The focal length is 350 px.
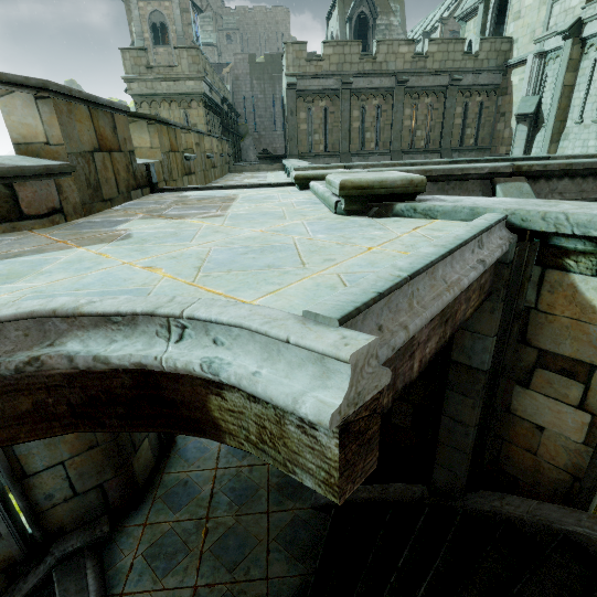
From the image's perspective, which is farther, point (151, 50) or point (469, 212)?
point (151, 50)

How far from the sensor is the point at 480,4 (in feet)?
74.7

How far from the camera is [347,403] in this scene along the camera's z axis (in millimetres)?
1204

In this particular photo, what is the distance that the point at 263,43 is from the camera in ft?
222

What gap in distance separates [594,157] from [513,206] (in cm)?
1128

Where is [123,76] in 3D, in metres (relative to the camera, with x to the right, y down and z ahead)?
(-9.14, -11.54, 18.90)

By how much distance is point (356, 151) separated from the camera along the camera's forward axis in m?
22.2

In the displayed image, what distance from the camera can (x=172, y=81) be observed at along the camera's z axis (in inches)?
756

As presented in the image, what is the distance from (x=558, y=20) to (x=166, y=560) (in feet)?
83.5

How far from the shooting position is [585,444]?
3.27 m

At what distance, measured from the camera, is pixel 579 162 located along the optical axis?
25.8ft

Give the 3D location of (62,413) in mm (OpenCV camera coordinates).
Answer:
(-1167, 570, 1744)

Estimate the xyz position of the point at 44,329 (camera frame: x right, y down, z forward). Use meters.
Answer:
(-1.17, 0.14, 1.64)

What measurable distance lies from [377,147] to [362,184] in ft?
68.9

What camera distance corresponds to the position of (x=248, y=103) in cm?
3962

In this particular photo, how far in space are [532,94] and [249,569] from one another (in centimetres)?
2437

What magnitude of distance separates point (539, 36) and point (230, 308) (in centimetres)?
2488

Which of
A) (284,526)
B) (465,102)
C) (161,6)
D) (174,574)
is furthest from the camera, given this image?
(161,6)

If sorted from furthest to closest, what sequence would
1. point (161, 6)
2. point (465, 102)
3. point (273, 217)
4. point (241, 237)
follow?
1. point (161, 6)
2. point (465, 102)
3. point (273, 217)
4. point (241, 237)

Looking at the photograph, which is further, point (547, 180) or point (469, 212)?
point (547, 180)

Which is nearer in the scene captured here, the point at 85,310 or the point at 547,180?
the point at 85,310

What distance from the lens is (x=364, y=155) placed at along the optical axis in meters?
22.4

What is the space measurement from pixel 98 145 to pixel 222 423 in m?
5.02
